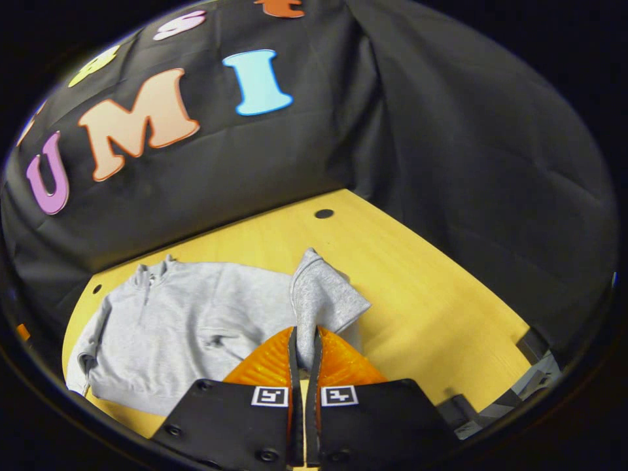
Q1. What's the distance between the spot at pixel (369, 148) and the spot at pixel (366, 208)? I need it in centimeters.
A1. 17.9 cm

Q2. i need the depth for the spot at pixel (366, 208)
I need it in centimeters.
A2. 42.9 cm

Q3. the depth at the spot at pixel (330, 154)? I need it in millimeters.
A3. 437 mm

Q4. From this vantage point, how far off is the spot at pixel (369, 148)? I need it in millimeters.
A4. 455 mm

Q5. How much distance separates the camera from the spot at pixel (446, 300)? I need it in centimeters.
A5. 21.8 cm

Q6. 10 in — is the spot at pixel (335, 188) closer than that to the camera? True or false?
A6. false

